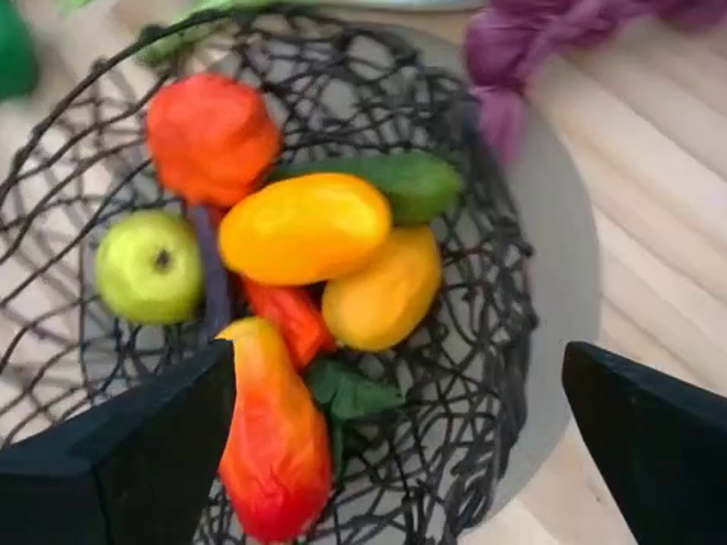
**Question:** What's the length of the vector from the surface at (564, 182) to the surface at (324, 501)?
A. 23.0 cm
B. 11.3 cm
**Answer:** A. 23.0 cm

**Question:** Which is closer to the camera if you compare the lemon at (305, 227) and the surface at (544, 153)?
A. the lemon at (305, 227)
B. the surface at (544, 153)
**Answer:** A. the lemon at (305, 227)

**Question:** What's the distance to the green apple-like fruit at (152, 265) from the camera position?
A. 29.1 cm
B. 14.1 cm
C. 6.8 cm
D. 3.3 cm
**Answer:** A. 29.1 cm

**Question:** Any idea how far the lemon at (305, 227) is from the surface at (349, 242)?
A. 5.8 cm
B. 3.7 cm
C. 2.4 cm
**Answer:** C. 2.4 cm

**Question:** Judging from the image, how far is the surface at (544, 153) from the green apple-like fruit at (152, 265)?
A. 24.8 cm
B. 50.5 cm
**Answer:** A. 24.8 cm

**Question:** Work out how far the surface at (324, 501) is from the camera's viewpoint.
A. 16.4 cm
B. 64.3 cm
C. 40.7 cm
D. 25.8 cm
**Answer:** D. 25.8 cm

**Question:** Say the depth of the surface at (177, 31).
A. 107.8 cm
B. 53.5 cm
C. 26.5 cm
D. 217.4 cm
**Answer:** C. 26.5 cm

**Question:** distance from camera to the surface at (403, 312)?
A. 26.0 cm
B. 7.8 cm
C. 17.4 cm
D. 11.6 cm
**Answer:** A. 26.0 cm

